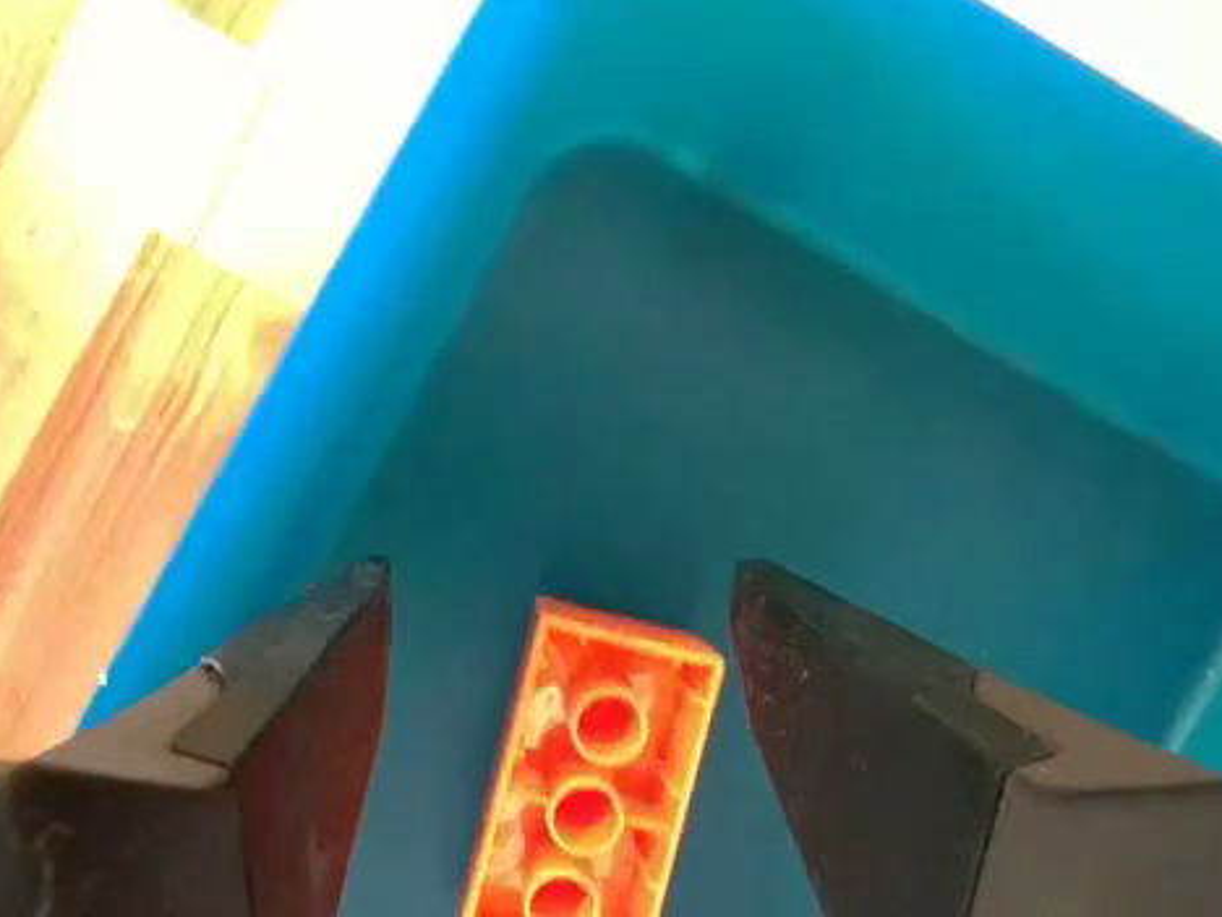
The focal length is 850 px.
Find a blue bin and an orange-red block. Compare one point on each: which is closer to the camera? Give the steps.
Blue bin: at (810, 293), depth ≈ 16.8 cm
Orange-red block: at (617, 685), depth ≈ 14.4 cm
Comparison: 14.4 < 16.8
Answer: orange-red block
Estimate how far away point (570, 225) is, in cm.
16.7
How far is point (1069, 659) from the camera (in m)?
0.17
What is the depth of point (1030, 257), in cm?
13.8
